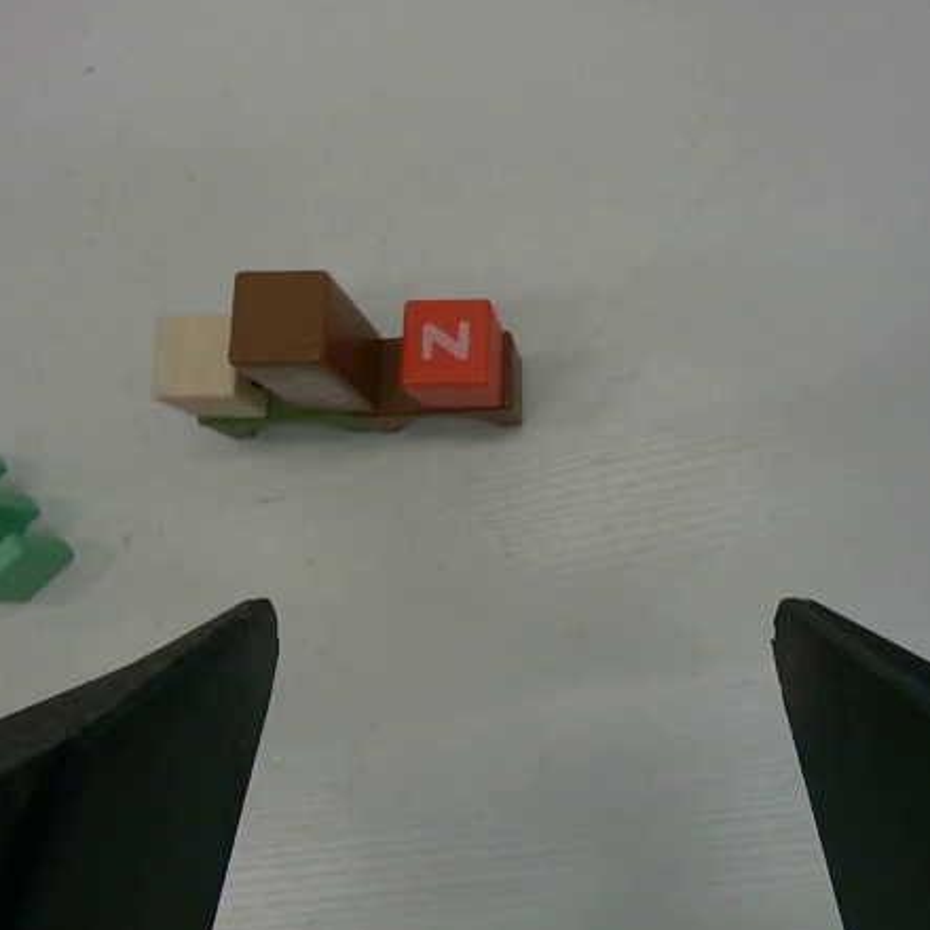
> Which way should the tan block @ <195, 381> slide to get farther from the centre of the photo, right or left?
left
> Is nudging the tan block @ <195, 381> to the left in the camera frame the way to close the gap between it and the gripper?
no
